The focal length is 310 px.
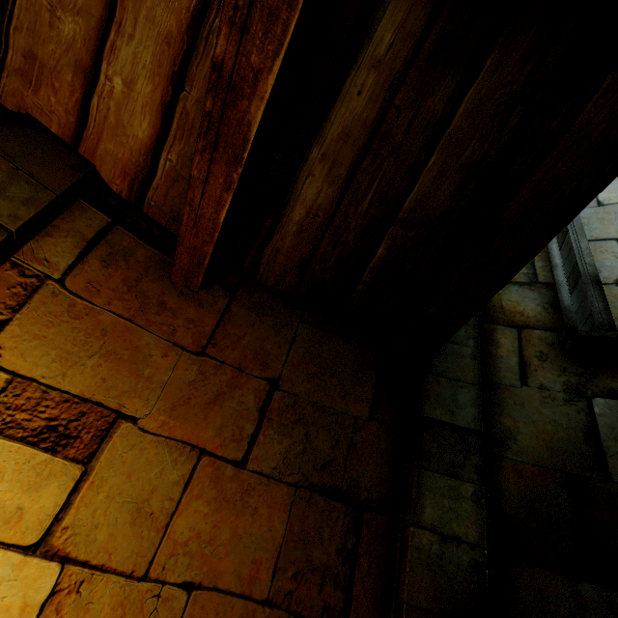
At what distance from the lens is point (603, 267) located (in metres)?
3.13

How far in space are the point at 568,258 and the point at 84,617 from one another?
16.5 ft

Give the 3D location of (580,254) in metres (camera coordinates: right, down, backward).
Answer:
(2.88, -0.58, -3.28)

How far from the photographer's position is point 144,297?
7.77ft

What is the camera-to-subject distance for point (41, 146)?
6.91ft

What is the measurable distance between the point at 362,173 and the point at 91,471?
238cm

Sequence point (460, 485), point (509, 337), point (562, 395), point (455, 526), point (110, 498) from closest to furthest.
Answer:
point (110, 498) → point (455, 526) → point (460, 485) → point (562, 395) → point (509, 337)

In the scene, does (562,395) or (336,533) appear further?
(562,395)

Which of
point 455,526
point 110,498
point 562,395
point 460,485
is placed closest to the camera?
point 110,498

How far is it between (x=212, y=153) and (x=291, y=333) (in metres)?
1.64

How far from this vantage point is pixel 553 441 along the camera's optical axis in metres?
2.35

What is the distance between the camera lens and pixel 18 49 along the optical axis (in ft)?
5.80

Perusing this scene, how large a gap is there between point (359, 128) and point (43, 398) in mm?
2377

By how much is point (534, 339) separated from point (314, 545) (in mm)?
2556

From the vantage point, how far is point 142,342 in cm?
225

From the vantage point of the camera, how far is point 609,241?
3287 millimetres

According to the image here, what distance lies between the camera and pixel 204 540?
1897 mm

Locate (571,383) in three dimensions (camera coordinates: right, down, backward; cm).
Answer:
(218, 62, -257)

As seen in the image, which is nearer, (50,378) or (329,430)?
(50,378)

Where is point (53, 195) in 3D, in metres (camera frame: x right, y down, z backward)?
(-1.72, -0.77, -2.08)

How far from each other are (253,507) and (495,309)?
9.24ft

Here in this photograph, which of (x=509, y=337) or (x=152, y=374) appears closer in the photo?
(x=152, y=374)

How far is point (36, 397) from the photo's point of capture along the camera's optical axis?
6.03 ft
